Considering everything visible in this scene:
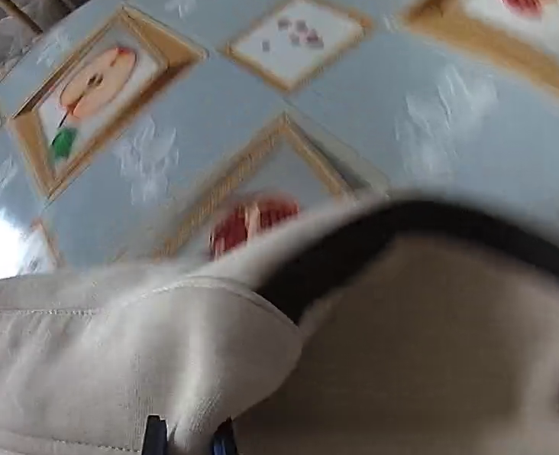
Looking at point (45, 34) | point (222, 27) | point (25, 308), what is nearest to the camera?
point (25, 308)

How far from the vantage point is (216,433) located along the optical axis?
0.329ft

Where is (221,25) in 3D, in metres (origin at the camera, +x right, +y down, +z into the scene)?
(-0.031, -0.129, 0.279)

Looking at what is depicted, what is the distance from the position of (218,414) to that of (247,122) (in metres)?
0.157

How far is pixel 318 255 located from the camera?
0.132 m

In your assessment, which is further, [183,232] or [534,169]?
[183,232]

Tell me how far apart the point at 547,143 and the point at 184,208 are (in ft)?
0.531

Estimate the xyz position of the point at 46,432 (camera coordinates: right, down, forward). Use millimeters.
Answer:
(-84, 74, 145)

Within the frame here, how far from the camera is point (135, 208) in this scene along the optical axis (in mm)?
230

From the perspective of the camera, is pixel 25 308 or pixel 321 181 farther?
pixel 321 181

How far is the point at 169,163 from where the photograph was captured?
0.237 m

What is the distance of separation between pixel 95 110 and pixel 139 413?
0.729ft

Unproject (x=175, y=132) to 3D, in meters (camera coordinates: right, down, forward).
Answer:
(-0.054, -0.052, 0.246)

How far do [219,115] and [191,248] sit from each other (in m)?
0.077

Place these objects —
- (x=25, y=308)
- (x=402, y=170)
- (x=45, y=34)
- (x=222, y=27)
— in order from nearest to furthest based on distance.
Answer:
(x=25, y=308) → (x=402, y=170) → (x=222, y=27) → (x=45, y=34)

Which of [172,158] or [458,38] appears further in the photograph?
[172,158]

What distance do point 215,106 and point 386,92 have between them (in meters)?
0.090

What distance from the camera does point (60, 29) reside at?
1.225ft

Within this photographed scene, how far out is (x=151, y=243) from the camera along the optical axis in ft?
0.705

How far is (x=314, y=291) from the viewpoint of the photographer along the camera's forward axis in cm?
13.1

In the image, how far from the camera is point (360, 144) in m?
0.201

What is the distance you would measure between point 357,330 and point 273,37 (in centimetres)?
18.0

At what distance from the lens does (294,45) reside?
24.7 cm
